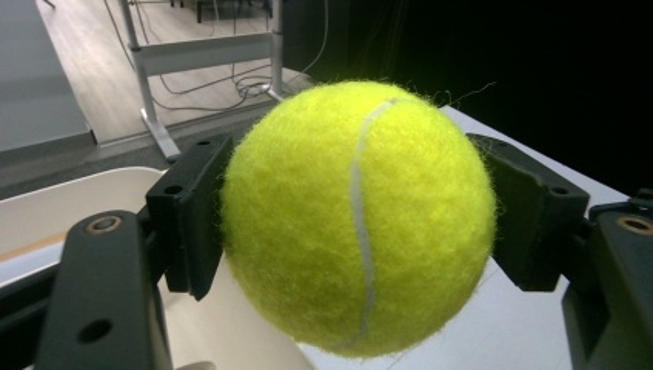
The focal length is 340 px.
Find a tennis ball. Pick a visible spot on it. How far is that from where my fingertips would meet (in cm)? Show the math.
Where the fingertips would meet: at (341, 170), depth ~ 10.8 cm
Tennis ball: at (356, 195), depth ~ 6.8 cm
Ahead = object depth - fingertip depth = 6.8 - 10.8 = -4.0 cm
Right of the fingertips ~ 0.1 cm
Down from the fingertips ~ 0.7 cm
Distance = sqrt(ahead**2 + right**2 + down**2) = sqrt((-4.0)**2 + 0.1**2 + 0.7**2) = 4.1 cm
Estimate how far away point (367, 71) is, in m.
1.873
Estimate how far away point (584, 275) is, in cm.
7.3
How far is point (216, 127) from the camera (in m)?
1.884
